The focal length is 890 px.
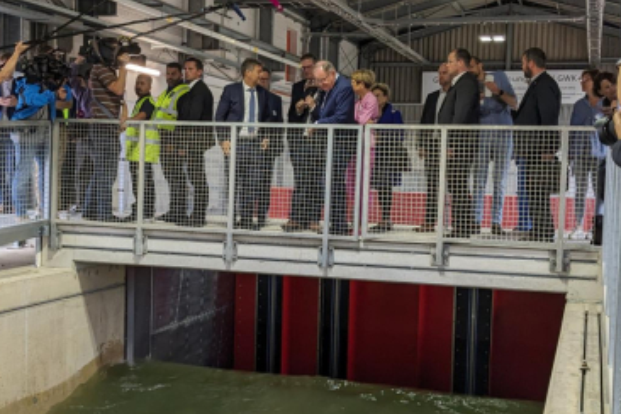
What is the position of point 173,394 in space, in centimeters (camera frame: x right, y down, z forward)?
(-135, 185, 869)

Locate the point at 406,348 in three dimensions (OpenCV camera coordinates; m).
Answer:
(1.16, 1.71, 10.76)

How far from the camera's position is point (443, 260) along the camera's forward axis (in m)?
7.47

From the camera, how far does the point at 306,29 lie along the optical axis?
19.9m

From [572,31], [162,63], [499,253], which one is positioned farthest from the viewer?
[572,31]

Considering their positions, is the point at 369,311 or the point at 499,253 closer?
the point at 499,253

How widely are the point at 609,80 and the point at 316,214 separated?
8.62 ft

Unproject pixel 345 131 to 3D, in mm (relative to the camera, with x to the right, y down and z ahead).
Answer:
(290, -631, 7513)

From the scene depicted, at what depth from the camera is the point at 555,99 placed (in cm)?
728

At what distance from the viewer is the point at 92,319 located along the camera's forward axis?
29.2ft

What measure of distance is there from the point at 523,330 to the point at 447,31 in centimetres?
1456

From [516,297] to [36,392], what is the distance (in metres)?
5.43

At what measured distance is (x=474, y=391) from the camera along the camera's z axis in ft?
34.3

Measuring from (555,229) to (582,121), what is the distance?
1.14 meters

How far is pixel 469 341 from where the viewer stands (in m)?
10.4

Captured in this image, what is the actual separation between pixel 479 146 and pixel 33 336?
4152 mm

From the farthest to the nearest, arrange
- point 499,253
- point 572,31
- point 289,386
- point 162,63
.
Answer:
point 572,31 → point 162,63 → point 289,386 → point 499,253

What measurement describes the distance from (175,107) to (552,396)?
524cm

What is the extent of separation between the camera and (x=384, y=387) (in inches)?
380

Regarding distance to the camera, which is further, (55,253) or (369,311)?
(369,311)

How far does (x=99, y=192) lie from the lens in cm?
836

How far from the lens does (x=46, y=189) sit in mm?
8376

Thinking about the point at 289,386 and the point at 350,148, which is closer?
the point at 350,148
